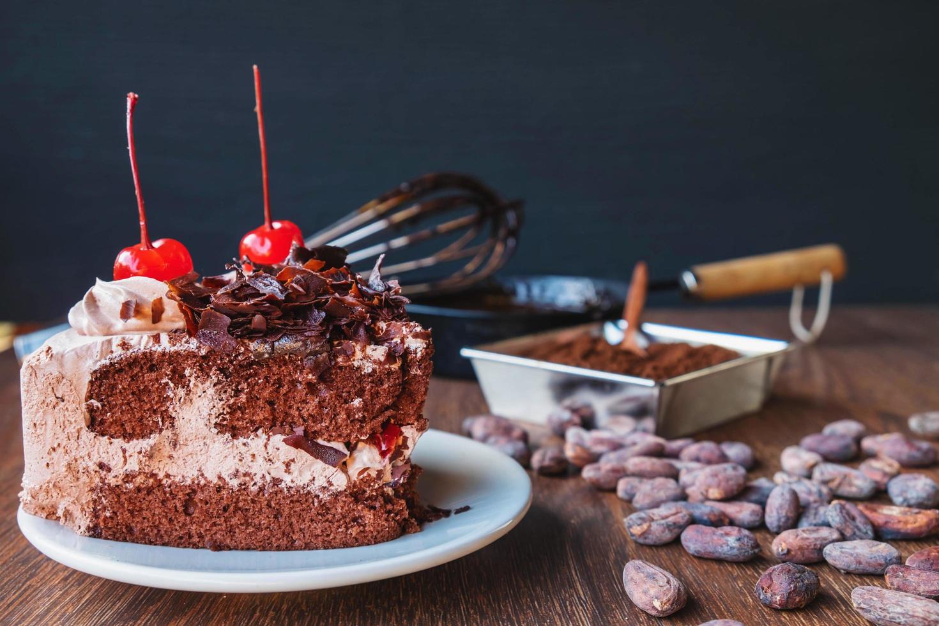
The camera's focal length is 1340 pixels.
more distant of the spot at pixel (x=48, y=411) / the metal baking tin at (x=632, y=391) = metal baking tin at (x=632, y=391)
more distant of the maraschino cherry at (x=271, y=231) / the white ceramic plate at (x=321, y=569) = maraschino cherry
more distant of the spot at pixel (x=613, y=450) / the slice of chocolate cake at (x=231, y=410) = spot at pixel (x=613, y=450)
depth to the spot at pixel (x=381, y=455) (millimeters) = 398
true distance the maraschino cherry at (x=271, y=231) to the white ceramic plate at (x=321, y=569) (millimeters) = 131
the spot at pixel (x=280, y=517) depth value (millimeters) = 395
